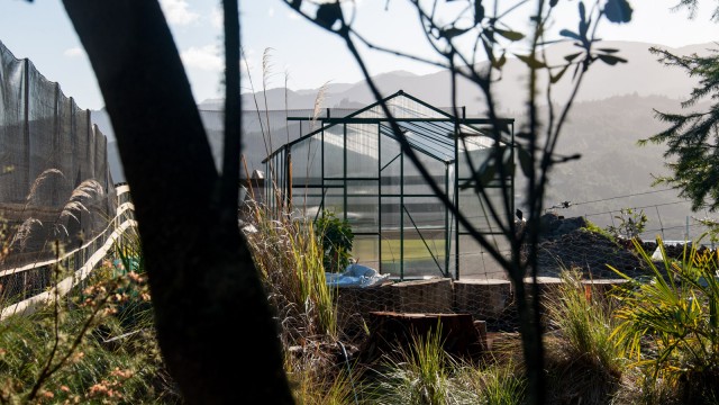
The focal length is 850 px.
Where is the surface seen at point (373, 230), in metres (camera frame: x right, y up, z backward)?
(0.22, -0.43, -13.44)

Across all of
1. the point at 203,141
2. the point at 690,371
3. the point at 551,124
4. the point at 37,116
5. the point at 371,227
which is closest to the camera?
the point at 551,124

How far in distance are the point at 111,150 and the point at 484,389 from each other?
1782 cm

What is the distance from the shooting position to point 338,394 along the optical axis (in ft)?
13.8

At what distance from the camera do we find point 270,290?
5.25 meters

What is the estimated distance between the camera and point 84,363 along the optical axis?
140 inches

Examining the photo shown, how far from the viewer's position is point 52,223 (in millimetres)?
6816

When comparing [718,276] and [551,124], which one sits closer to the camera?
[551,124]

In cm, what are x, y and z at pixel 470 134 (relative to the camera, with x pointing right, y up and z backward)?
(12, 7, -90)

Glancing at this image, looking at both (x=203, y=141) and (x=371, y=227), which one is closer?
(x=203, y=141)

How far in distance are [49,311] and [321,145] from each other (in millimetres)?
9482

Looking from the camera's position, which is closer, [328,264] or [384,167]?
[328,264]

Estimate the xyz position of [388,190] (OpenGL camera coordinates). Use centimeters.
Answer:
(47, 19, -1396)

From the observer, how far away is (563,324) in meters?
5.16

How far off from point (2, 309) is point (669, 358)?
3412mm

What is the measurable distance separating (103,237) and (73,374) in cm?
743

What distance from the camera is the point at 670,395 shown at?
4512mm

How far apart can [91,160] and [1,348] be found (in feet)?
22.5

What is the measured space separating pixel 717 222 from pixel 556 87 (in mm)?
12094

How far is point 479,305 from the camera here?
7.83 meters

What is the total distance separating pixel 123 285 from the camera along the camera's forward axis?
2471 mm

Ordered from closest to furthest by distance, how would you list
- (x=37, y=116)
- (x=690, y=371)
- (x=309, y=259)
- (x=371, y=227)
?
(x=690, y=371)
(x=309, y=259)
(x=37, y=116)
(x=371, y=227)

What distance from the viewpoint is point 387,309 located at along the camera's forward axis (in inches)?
283
